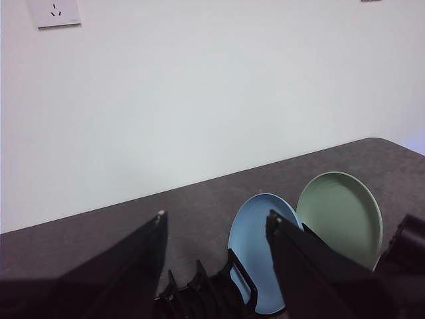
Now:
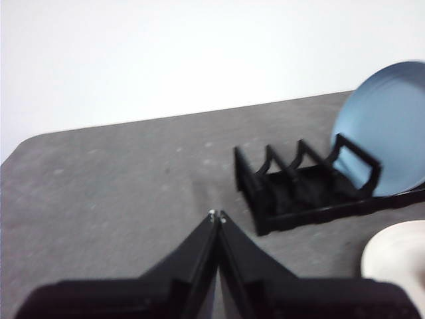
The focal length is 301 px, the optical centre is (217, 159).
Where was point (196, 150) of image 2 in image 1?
hidden
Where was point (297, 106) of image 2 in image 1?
[210, 189]
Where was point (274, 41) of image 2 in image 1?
[185, 136]
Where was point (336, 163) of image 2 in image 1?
[231, 270]
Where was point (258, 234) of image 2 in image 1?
out of view
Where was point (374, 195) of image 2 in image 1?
[256, 311]
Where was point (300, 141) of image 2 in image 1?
[198, 261]
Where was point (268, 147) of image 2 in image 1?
[170, 272]
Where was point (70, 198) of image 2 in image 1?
out of view
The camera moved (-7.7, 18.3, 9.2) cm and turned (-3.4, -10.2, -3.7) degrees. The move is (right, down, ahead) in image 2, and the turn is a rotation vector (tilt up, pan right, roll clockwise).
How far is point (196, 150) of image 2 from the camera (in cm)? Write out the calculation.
In image 1: hidden, so can't triangulate
Estimated depth ≈ 62.7 cm
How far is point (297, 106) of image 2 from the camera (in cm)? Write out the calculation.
In image 1: (210, 189)
Lens distortion: small
Corrected for the turn = (210, 189) rotated by (3.4, 10.2, 3.7) degrees = (262, 172)
Disparity in y = 172 - 106 = 66 px
Pixels from centre = 172 - 159 = 13 px
Depth = (focal length × move down - pixels from centre × move ahead) / disparity = (301 × 18.3 - 13 × 9.2) / 66 = (5508.3 - 119.6) / 66 = 5388.7 / 66 = 81.6 cm
